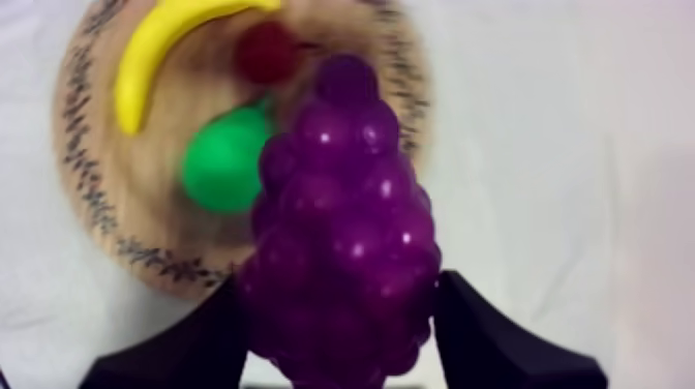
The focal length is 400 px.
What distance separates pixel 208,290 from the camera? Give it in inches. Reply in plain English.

From the lens, pixel 208,290 is about 11.3in away.

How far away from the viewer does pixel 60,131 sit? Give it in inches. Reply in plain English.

The distance from the camera to pixel 60,131 is 9.6in.

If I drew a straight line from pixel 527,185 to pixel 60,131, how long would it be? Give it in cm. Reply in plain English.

In the real scene, pixel 527,185 and pixel 60,131 are separated by 42.0cm, point to point.

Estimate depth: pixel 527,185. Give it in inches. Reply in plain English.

The depth of pixel 527,185 is 14.8in.

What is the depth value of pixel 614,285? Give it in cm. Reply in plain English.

Pixel 614,285 sits 43.7cm from the camera.

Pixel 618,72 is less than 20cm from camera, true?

no

